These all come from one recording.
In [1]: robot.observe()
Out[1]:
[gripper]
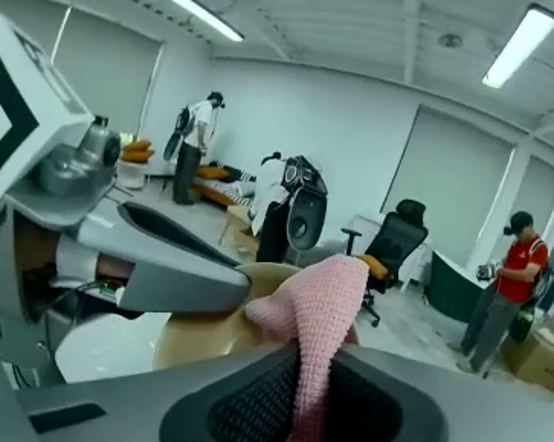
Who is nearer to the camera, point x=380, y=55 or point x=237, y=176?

point x=380, y=55

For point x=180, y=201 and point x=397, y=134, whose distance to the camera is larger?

point x=180, y=201

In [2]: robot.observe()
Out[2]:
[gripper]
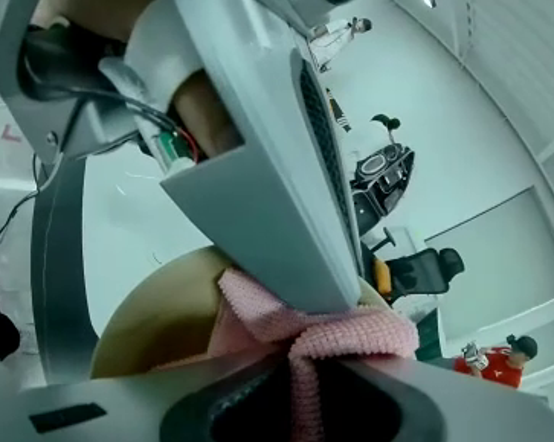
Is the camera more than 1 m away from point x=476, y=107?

yes

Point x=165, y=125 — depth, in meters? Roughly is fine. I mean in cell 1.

roughly 4.1 m

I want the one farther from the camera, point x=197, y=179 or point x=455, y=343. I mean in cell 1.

point x=197, y=179

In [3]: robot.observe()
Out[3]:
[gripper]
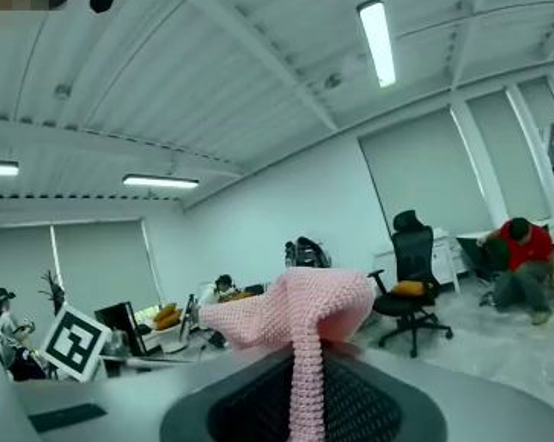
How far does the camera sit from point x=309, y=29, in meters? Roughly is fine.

roughly 1.7 m

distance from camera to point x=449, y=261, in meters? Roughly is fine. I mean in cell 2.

roughly 1.7 m

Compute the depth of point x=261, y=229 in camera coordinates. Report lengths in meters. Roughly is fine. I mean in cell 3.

roughly 4.2 m

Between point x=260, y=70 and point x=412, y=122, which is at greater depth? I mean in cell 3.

point x=412, y=122

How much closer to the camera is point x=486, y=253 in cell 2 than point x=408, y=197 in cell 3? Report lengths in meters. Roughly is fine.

0.8 m

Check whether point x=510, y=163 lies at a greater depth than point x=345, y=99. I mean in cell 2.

no

